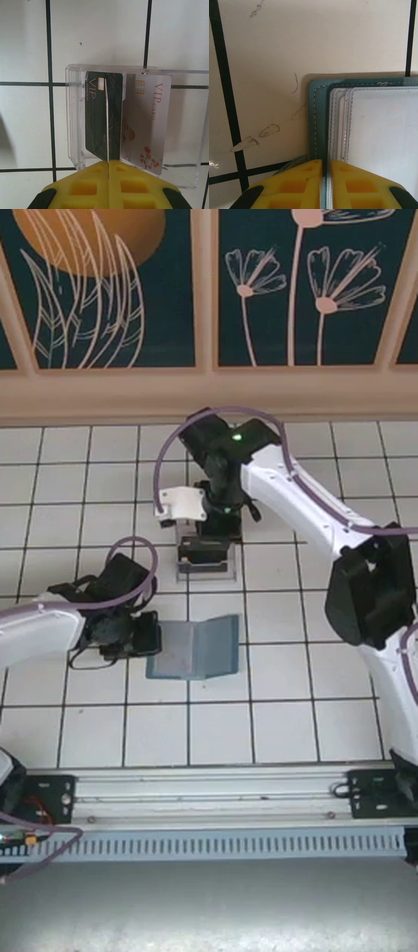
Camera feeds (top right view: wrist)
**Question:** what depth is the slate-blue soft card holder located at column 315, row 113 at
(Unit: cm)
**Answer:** 8.8 centimetres.

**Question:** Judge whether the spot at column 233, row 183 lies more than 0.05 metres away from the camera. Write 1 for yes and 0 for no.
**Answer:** 1

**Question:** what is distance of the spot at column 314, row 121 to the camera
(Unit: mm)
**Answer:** 89 millimetres.

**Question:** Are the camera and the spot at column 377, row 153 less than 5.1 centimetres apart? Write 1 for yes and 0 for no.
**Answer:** 0

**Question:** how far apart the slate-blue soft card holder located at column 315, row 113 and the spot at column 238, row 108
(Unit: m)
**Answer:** 0.036 metres.

